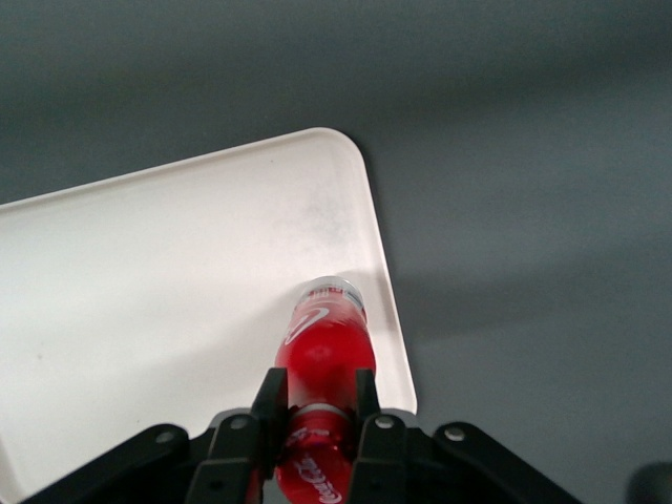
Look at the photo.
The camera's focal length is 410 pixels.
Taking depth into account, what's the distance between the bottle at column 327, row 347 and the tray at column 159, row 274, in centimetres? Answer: ~20.9 cm
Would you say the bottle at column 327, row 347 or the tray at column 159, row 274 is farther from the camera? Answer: The tray
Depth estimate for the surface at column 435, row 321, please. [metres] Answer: ~0.337 m
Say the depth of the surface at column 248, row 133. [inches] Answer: ~12.3 in
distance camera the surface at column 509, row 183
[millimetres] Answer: ~320 mm
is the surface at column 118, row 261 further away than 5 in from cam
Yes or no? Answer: Yes
